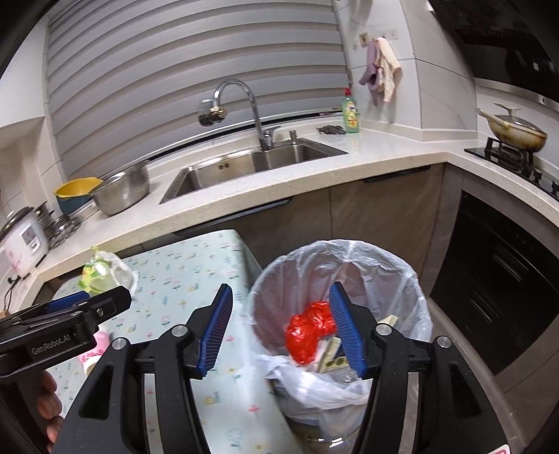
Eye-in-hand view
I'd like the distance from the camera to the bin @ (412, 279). 26.5 centimeters.
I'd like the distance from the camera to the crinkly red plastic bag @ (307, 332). 32.3 centimeters.
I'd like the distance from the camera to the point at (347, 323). 8.7 centimeters.
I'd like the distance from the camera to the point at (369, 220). 62.9 centimeters.
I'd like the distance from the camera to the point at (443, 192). 65.7 centimeters.
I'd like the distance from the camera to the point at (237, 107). 88.9 centimeters.
